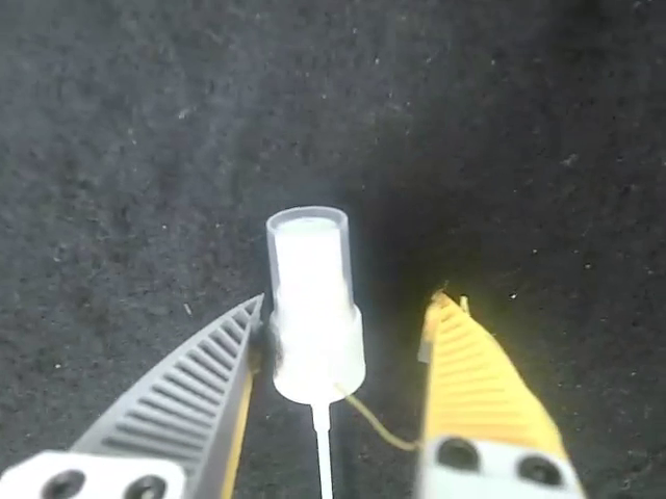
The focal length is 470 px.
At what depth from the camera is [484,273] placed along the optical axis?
13.6 centimetres

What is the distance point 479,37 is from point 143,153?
3.43 inches

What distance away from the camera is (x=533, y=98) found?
117 mm

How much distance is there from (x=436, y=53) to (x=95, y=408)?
0.475 ft

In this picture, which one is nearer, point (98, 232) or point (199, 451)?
point (199, 451)

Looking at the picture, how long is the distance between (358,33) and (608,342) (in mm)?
118

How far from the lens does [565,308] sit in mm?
141

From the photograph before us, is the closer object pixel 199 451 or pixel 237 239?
pixel 199 451

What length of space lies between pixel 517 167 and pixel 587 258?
0.04m

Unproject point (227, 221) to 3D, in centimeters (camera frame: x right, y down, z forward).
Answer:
(-2.8, -0.7, 12.8)

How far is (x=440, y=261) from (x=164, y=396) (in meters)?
0.08

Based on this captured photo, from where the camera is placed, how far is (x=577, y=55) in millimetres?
113

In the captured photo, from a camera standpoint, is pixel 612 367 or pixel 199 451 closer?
pixel 199 451

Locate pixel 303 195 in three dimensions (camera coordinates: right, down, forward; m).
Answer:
(-0.007, -0.014, 0.126)

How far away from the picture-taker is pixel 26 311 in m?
0.14

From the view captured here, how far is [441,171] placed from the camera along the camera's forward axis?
0.406 feet

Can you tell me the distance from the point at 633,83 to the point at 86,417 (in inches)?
7.21

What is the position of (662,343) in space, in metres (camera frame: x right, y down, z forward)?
(0.103, 0.030, 0.147)

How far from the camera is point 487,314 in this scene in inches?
5.57

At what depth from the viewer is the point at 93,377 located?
0.15 metres

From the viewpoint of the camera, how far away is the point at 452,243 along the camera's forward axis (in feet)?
0.43
